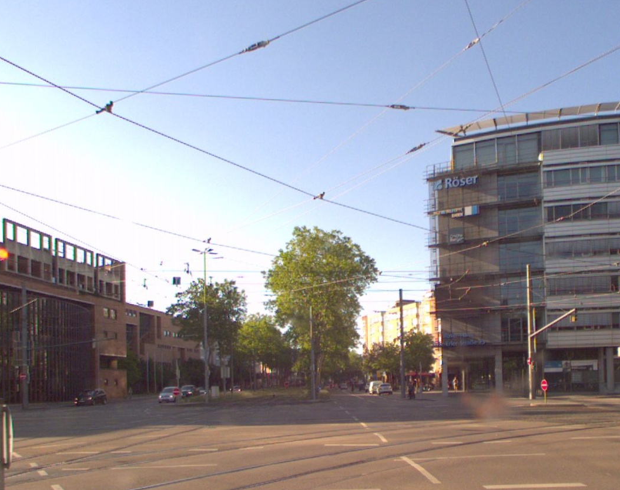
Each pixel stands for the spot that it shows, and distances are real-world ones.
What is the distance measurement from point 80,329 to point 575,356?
2240 inches

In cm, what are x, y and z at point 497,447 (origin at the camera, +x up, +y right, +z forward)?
(-459, 440, 1235)

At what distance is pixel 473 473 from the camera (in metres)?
8.82

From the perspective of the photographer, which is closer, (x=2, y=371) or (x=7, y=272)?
(x=2, y=371)

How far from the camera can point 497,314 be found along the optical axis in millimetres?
52705

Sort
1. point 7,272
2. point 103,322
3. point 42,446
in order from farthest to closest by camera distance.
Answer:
point 103,322 → point 7,272 → point 42,446

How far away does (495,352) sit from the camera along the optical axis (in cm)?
5196

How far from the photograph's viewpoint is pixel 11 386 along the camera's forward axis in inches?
2333

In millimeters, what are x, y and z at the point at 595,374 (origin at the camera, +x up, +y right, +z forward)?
(-11502, 26282, 49305)

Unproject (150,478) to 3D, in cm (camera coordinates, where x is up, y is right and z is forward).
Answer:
(-402, -279, 959)

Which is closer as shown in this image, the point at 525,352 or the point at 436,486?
the point at 436,486

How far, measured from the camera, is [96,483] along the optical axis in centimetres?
912

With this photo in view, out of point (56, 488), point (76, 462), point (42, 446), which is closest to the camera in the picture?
point (56, 488)

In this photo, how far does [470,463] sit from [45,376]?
6327 cm

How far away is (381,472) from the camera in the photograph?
362 inches

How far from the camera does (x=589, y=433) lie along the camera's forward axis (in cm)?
1512

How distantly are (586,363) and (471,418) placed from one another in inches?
1284

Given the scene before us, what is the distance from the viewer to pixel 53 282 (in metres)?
72.4

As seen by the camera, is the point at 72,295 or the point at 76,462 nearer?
the point at 76,462

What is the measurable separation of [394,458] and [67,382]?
6401cm

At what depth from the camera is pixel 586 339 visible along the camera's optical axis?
4829cm

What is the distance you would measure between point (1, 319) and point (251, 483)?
59.3 m

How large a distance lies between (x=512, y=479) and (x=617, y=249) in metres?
48.2
